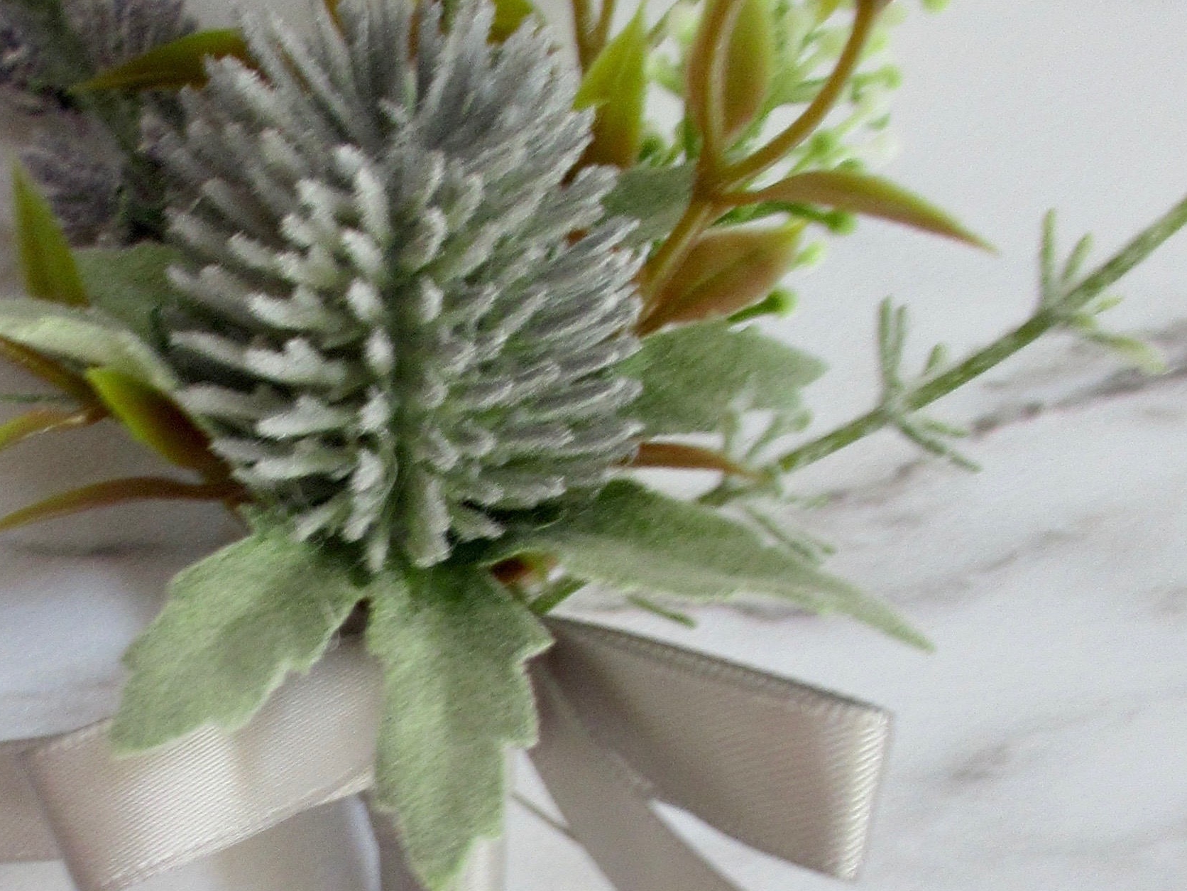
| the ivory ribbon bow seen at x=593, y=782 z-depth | 18.8cm |
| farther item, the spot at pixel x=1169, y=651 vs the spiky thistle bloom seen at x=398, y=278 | the spot at pixel x=1169, y=651 |
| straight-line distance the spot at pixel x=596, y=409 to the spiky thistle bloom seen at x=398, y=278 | 1.7cm |
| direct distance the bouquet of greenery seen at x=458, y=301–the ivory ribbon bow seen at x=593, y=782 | 4.1cm |
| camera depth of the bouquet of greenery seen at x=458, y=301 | 17.0cm |
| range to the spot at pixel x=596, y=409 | 17.4cm |
